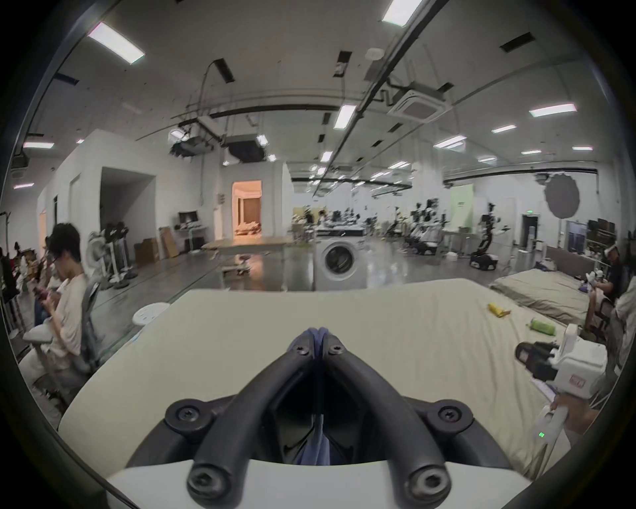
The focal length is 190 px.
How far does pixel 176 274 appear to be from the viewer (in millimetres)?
3012

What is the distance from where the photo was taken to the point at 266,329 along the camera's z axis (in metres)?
0.69

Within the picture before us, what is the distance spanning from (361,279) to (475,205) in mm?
4615

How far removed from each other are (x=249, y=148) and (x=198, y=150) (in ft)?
5.99

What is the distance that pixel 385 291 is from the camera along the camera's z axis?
1051 millimetres

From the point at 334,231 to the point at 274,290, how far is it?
114.9cm

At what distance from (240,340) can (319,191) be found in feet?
27.75

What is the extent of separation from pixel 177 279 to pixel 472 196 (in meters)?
7.21

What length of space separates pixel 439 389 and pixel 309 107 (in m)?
5.20

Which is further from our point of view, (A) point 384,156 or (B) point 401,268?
(A) point 384,156

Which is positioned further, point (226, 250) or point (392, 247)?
point (392, 247)

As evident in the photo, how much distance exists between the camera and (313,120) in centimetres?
671.8

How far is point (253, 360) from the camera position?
1.671ft

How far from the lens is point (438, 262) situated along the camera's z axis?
4011 mm

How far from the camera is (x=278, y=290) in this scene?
2521mm

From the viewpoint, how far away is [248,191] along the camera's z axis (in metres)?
7.05

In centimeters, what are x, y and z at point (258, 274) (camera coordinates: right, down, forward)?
(-106.3, 34.8, 321.1)

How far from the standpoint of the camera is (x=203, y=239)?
5.63 m

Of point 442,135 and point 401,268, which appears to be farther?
point 442,135

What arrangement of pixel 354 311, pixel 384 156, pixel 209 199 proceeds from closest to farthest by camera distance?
pixel 354 311
pixel 209 199
pixel 384 156

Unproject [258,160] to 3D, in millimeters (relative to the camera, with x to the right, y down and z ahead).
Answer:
(-2236, -3521, 6218)

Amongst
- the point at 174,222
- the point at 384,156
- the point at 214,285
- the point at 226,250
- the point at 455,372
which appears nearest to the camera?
the point at 455,372

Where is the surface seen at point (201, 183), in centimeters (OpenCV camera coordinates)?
(-414.4, -252.8, 549.9)
